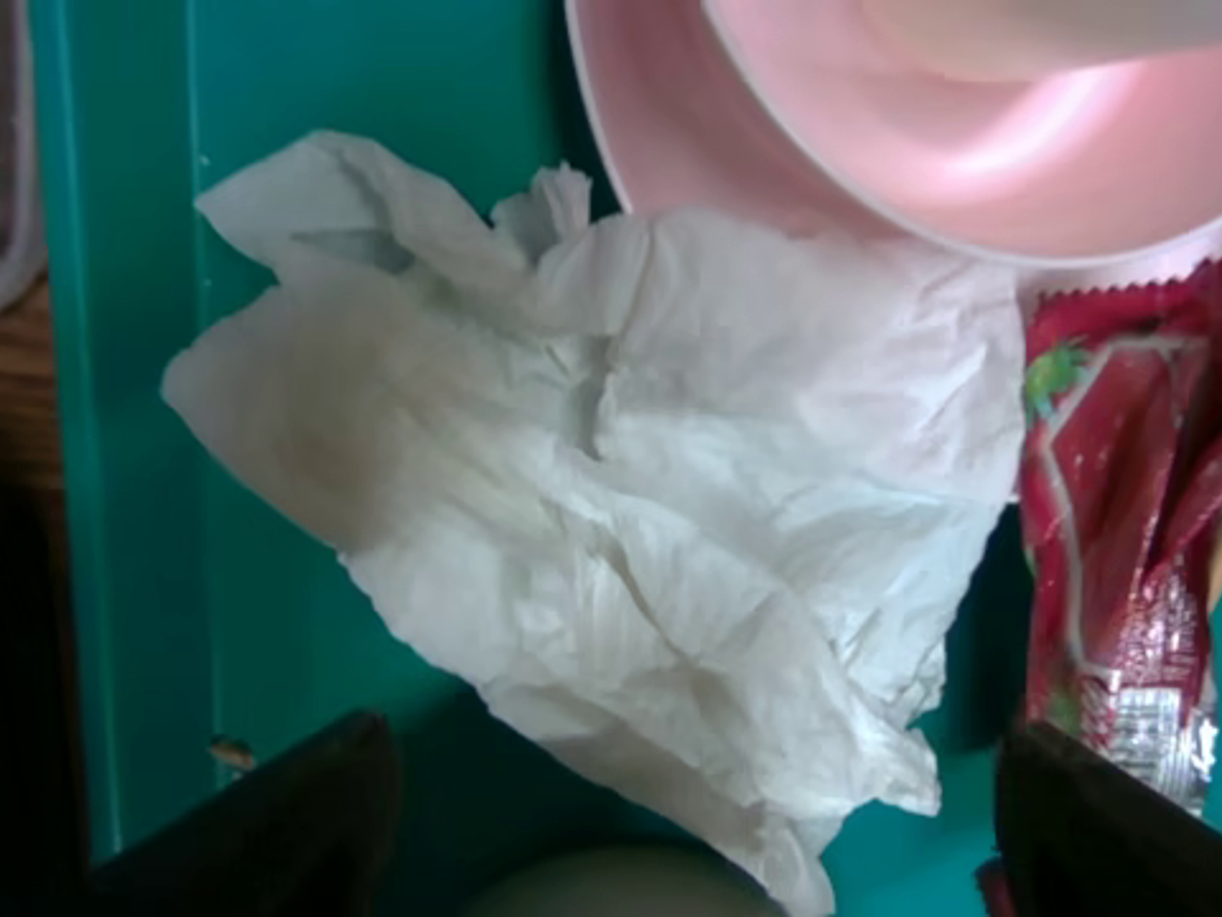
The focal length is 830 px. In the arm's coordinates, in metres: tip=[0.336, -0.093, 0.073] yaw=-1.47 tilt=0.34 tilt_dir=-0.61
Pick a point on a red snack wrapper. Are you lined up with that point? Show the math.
Red snack wrapper: at (1131, 510)
Spot straight below the gripper: (631, 594)
Offset right in the picture: about 0.085 m
Offset up in the picture: about 0.017 m
Picture right, in the arm's axes = (cos(yaw), sin(yaw)) = (cos(-1.47), sin(-1.47)) = (0.101, -0.995)
Picture up, in the arm's axes = (-sin(yaw), cos(yaw)) = (0.995, 0.101)
Move = offset right * picture right + offset up * picture up = 0.085 * (0.101, -0.995) + 0.017 * (0.995, 0.101) = (0.026, -0.083) m
New position = tip + move = (0.336, -0.093) + (0.026, -0.083) = (0.362, -0.176) m
Distance to move = sqrt(0.026^2 + (-0.083)^2) = 0.087 m
Lined up (within 0.02 m)? 0.087 >= 0.02, so no
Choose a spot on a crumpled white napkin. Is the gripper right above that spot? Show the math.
Crumpled white napkin: at (625, 485)
Spot straight below the gripper: (631, 594)
Offset right in the picture: about -0.001 m
Offset up in the picture: about 0.020 m
Picture right, in the arm's axes = (cos(yaw), sin(yaw)) = (cos(-1.47), sin(-1.47)) = (0.101, -0.995)
Picture up, in the arm's axes = (-sin(yaw), cos(yaw)) = (0.995, 0.101)
Move = offset right * picture right + offset up * picture up = -0.001 * (0.101, -0.995) + 0.020 * (0.995, 0.101) = (0.020, 0.003) m
New position = tip + move = (0.336, -0.093) + (0.020, 0.003) = (0.356, -0.090) m
Distance to move = sqrt(0.020^2 + 0.003^2) = 0.02022 m
Lined up (within 0.02 m)? 0.02022 >= 0.02, so no
